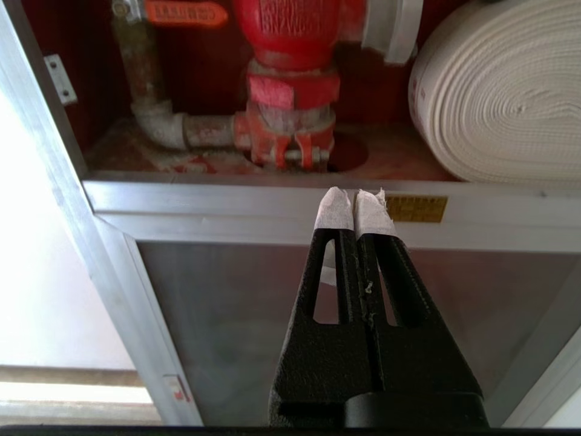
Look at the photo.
### Depth of the surface at (101, 340) from the viewer?
0.985 m.

### Depth of the surface at (548, 357) from the viewer?
0.546 m.

### Depth of the surface at (360, 97) from the viewer?
0.493 m.

### Depth of the surface at (555, 419) from the viewer?
0.642 m.

